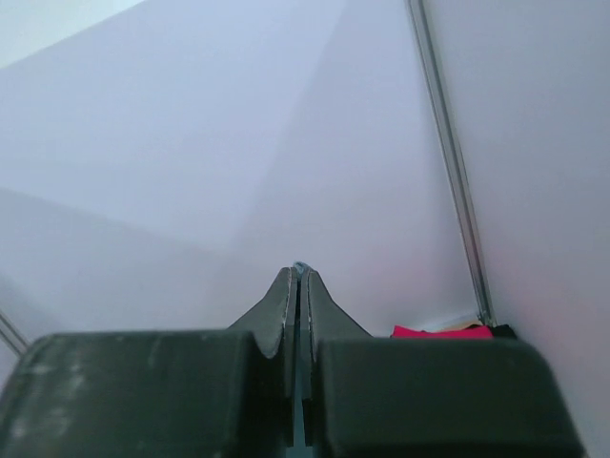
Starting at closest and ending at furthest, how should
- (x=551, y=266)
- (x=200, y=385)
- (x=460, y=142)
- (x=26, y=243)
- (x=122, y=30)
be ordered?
(x=200, y=385), (x=551, y=266), (x=122, y=30), (x=460, y=142), (x=26, y=243)

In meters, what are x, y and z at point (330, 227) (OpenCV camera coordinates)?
(0.056, -0.002, 0.889)

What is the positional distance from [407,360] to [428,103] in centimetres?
82.7

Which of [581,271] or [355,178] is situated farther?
[355,178]

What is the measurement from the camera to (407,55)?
2.407ft

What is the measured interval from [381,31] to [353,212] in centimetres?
37.8

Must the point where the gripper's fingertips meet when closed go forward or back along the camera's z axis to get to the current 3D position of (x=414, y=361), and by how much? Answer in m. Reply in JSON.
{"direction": "back", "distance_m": 0.116}

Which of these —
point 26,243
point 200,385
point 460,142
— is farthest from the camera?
point 26,243

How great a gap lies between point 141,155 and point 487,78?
0.680 m

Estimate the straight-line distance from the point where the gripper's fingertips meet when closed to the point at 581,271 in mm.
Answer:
492

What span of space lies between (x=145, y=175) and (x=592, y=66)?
2.581 feet

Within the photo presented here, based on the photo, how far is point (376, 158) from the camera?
2.699 feet

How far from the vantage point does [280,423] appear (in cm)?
7.0

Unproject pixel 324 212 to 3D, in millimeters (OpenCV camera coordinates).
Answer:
(42, -38, 872)

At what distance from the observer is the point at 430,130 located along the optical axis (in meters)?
0.798

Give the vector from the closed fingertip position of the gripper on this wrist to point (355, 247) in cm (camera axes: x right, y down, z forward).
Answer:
(12.1, 2.9, 76.2)

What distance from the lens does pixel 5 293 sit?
0.948 m

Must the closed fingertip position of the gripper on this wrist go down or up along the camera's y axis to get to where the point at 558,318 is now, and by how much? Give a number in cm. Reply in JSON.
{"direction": "down", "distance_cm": 12.5}

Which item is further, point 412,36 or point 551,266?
point 412,36

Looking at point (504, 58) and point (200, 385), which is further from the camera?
point (504, 58)

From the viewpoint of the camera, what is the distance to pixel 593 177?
40.6cm

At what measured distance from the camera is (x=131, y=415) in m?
0.030

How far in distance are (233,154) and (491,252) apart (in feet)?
1.972

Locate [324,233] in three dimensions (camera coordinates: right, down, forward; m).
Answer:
(0.043, 0.011, 0.894)

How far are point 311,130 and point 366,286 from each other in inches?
16.48

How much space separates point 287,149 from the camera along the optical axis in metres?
0.808

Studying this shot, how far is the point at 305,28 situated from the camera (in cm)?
70.7
